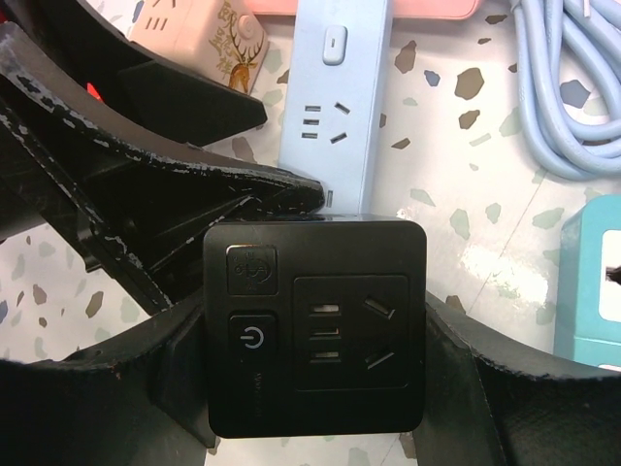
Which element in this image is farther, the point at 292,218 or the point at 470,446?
the point at 292,218

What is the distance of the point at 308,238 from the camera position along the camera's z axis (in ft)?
0.324

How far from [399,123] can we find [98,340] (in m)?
0.243

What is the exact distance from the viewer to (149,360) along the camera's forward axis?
7.3 cm

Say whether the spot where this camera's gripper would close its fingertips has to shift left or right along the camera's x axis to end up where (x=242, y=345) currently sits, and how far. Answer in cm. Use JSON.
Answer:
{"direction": "left", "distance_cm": 1.8}

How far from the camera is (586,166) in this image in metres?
0.163

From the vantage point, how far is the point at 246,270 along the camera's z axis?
99 millimetres

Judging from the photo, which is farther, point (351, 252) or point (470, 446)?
point (351, 252)

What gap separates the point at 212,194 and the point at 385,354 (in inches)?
3.33

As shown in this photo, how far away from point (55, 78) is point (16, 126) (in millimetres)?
17

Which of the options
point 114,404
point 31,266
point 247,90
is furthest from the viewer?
point 31,266

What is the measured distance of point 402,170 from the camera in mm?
208

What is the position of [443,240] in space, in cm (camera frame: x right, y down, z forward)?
(6.3, 0.1, 19.2)

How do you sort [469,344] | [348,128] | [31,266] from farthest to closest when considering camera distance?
[31,266] > [348,128] > [469,344]

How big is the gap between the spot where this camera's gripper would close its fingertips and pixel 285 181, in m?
0.043

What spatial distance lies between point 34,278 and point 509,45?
0.366 meters

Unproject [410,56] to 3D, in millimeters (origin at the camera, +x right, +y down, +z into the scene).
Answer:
(54, -106, 220)

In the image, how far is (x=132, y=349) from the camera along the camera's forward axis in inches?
3.04

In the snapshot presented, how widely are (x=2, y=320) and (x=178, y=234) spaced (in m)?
0.265

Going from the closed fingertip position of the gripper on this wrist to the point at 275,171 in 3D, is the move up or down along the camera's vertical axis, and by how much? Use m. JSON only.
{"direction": "up", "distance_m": 0.045}

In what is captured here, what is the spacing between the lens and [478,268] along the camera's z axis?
0.603ft

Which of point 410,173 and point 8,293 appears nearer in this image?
point 410,173

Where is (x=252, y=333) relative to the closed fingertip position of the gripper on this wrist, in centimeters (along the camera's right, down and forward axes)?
(-1.6, 0.7, -5.0)

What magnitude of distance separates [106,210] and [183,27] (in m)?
0.145

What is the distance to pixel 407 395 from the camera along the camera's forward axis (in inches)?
3.97

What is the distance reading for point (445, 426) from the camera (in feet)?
0.291

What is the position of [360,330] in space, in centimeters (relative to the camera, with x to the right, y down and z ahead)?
(1.1, 2.4, 10.0)
